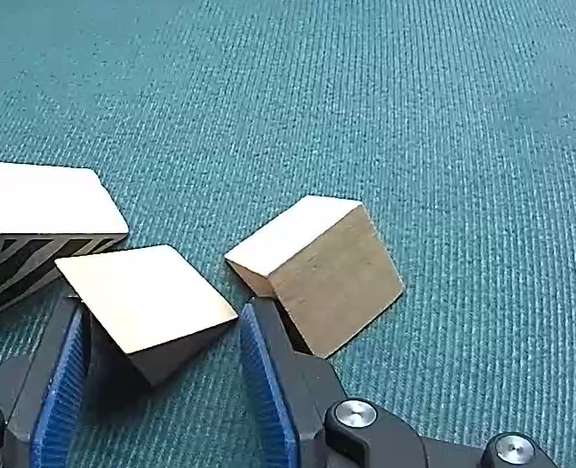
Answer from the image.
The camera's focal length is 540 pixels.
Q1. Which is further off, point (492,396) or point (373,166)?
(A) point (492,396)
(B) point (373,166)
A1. B

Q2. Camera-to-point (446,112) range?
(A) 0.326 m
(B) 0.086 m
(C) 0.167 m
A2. C

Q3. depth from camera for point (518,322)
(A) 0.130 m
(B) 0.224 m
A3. A

